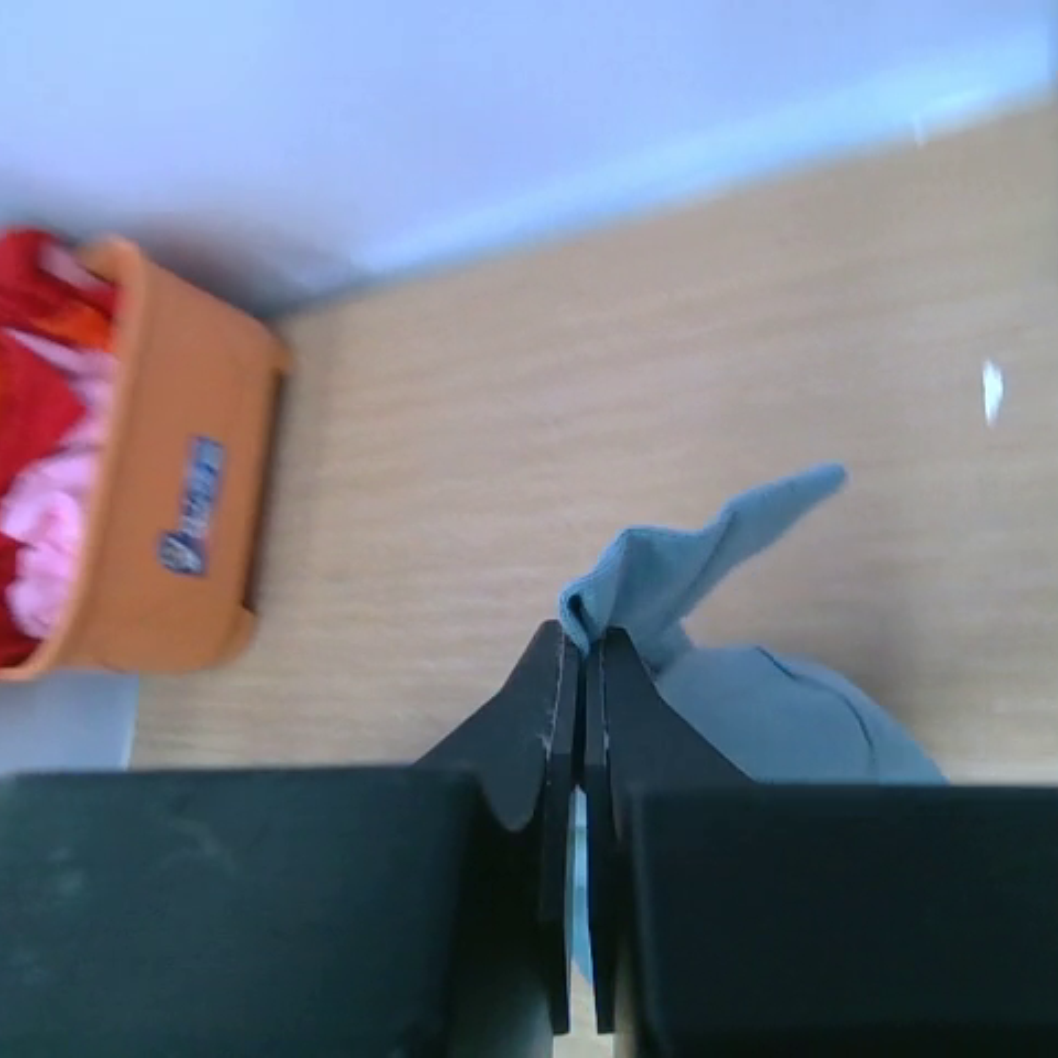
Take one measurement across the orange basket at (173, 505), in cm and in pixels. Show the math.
Actual size ≈ 33.2 cm
Edges: (122, 671), (197, 290)
Size in the image = √((197 − 122)² + (671 − 290)²) = 388 px
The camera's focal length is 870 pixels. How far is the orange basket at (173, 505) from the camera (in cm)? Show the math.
Depth = focal length × actual size ÷ size in the image = 870 × 33.2 ÷ 388 = 74.4 cm
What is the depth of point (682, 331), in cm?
63.1
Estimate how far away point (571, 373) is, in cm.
67.5
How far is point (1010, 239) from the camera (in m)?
0.523
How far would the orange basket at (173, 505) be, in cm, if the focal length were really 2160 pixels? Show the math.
Depth = focal length × actual size ÷ size in the image = 2160 × 33.2 ÷ 388 = 184.8 cm
